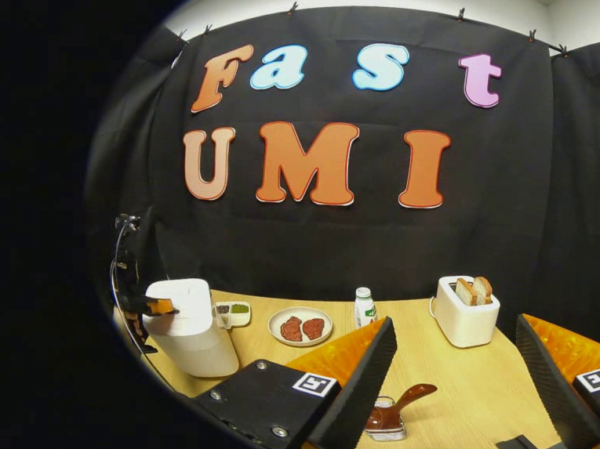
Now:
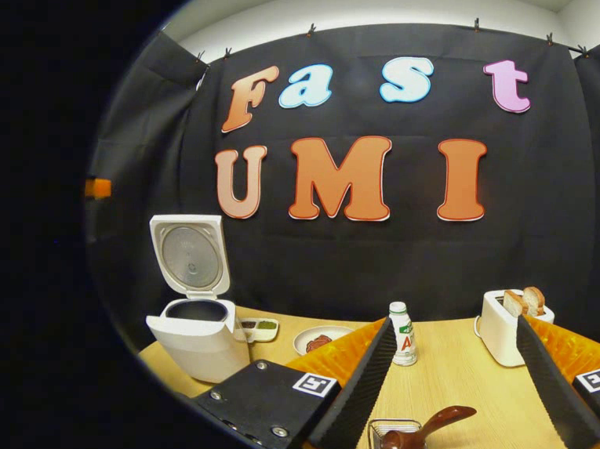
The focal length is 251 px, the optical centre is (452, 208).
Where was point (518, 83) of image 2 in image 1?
[491, 78]
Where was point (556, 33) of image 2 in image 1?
[540, 29]
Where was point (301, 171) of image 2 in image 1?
[269, 154]
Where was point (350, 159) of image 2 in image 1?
[317, 145]
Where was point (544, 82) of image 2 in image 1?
[517, 79]
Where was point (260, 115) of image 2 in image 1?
[231, 96]
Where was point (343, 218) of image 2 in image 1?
[309, 202]
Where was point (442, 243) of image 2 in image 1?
[401, 228]
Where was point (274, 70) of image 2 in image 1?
[248, 49]
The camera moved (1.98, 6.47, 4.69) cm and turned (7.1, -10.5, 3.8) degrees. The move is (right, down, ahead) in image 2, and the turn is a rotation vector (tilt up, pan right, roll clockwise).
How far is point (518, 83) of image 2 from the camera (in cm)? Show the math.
In image 1: (491, 78)
Lens distortion: too large to triangulate
Depth ≈ 86.0 cm
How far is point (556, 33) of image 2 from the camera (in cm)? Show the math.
In image 1: (540, 29)
Lens distortion: too large to triangulate
Depth ≈ 104.0 cm
